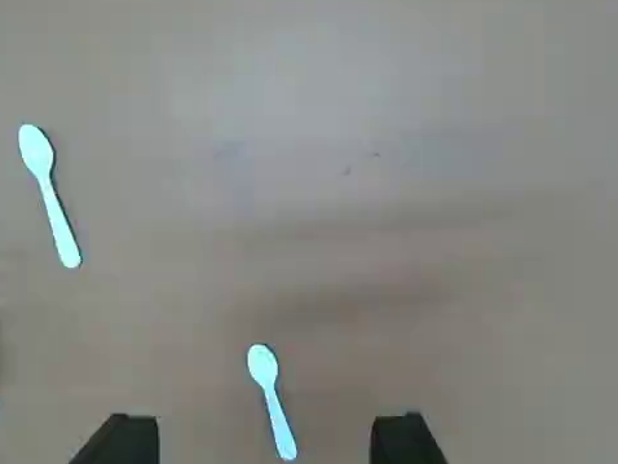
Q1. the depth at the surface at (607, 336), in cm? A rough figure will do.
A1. 55

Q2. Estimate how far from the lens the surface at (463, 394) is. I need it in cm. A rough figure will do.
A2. 57

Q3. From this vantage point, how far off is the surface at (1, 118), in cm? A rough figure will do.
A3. 53

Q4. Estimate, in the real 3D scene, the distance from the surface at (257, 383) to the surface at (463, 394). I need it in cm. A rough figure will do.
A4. 24

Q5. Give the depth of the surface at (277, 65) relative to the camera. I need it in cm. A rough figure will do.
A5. 52

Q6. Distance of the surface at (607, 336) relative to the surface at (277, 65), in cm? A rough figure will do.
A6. 46

